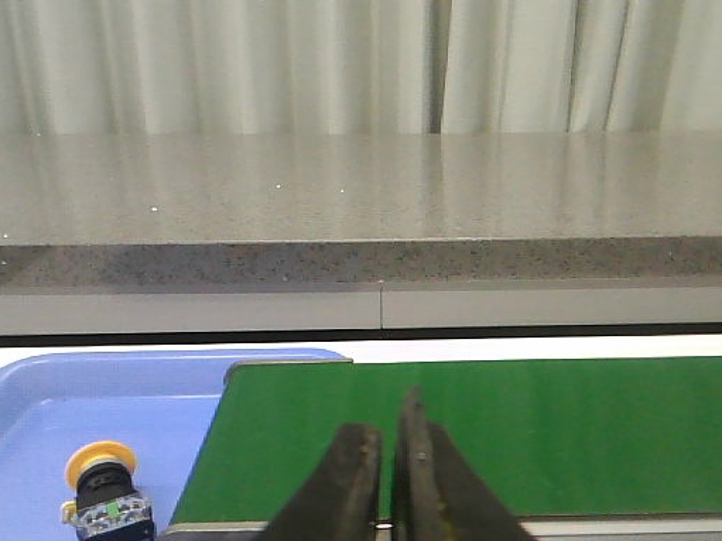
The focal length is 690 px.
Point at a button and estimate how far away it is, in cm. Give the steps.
Pixel: (105, 502)
Endpoints: (65, 522), (145, 496)
Apparent size = √((145 − 65)² + (522 − 496)²) = 84 px
Actual size ≈ 4.2 cm
Distance = focal length × actual size / apparent size = 690 × 4.2 / 84 = 34.5 cm
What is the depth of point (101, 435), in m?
0.48
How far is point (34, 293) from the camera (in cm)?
60.3
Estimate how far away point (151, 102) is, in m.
1.02
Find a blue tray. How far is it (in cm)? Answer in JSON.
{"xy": [3, 466], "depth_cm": 44.7}
